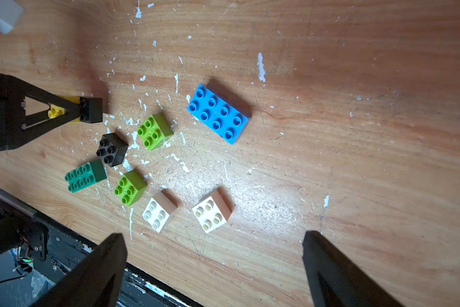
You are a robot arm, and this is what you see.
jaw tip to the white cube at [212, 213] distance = 0.13 metres
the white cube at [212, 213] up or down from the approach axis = down
